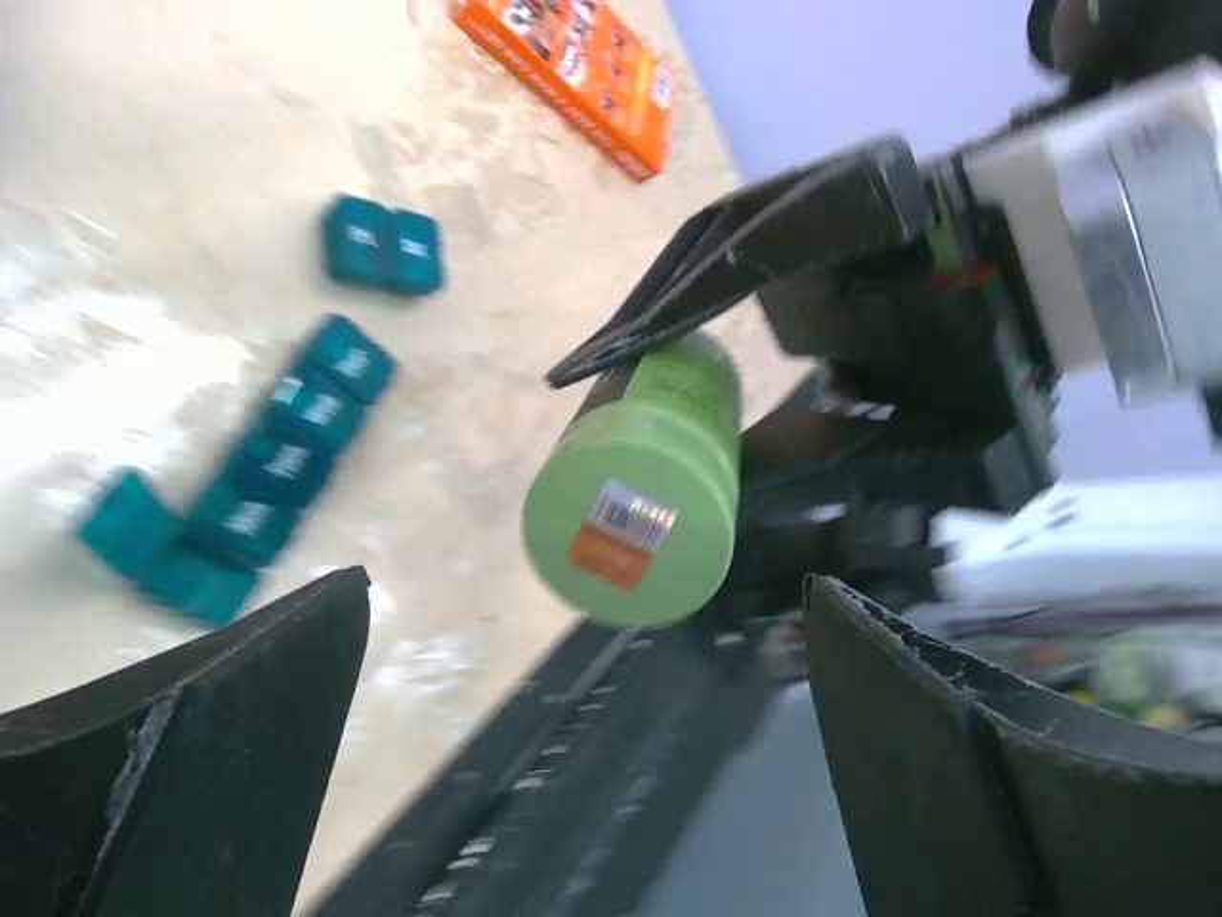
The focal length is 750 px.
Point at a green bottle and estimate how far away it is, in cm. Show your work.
Location: (631, 514)
Edges: (538, 477), (738, 482)
Apparent size = √((738 - 538)² + (482 - 477)²) = 200 px
Actual size ≈ 4.6 cm
Distance = focal length · actual size / apparent size = 750 · 4.6 / 200 = 17.2 cm
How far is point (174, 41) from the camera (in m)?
0.33
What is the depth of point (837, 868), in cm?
57.1
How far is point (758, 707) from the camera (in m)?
0.54
